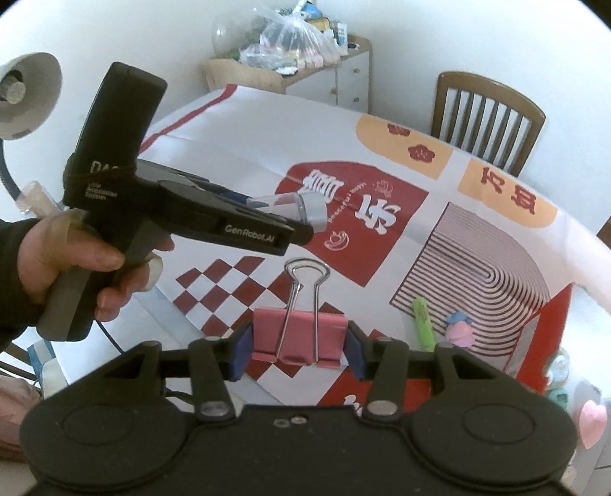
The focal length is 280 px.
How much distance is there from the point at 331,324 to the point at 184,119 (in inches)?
30.40

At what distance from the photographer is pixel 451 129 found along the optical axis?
0.97 metres

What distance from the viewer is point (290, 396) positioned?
0.28m

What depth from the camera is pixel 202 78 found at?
785 mm

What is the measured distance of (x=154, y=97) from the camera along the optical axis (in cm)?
10.8

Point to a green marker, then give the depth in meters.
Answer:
[423, 322], 0.300 meters

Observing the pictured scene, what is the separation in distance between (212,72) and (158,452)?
1002 mm

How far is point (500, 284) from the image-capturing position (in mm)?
323

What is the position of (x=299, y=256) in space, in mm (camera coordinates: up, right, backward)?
(5, 1, -376)

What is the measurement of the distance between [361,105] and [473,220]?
95.2 cm

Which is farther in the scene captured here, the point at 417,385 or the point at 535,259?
the point at 535,259

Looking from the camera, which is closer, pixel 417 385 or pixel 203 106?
pixel 417 385

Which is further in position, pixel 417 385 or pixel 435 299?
pixel 435 299

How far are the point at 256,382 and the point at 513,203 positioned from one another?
0.51m

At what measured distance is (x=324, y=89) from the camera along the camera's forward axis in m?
0.85

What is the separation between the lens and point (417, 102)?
1021 mm

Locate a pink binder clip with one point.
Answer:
[300, 338]

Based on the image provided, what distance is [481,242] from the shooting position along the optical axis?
366mm

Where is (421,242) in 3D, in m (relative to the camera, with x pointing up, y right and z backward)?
(0.026, 0.172, -0.374)
